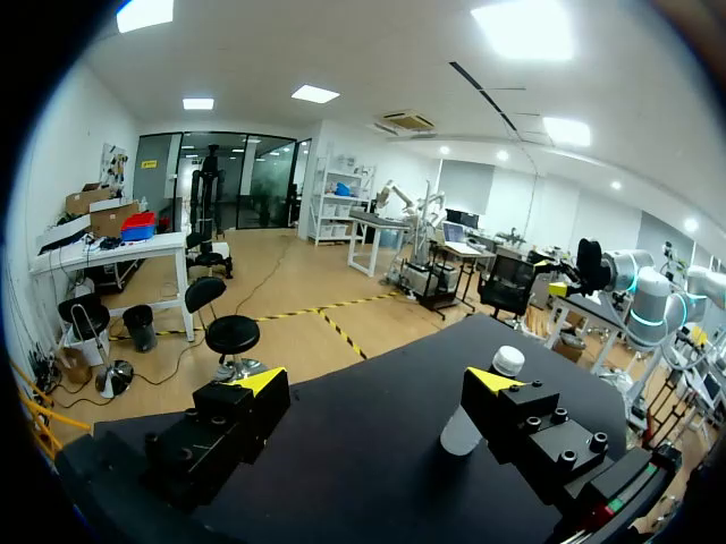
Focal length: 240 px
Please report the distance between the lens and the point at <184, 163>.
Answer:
The distance from the camera to the point at <184, 163> is 3.5 meters.
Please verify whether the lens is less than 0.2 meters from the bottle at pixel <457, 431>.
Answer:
No
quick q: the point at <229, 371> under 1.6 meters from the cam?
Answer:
Yes
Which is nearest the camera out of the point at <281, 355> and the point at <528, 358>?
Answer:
Measured from the camera, the closer of the point at <281, 355> and the point at <528, 358> is the point at <528, 358>.
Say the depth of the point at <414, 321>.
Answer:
The image puts the point at <414, 321> at a depth of 2.3 meters.
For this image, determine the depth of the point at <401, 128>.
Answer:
In this image, the depth of the point at <401, 128> is roughly 3.7 meters.
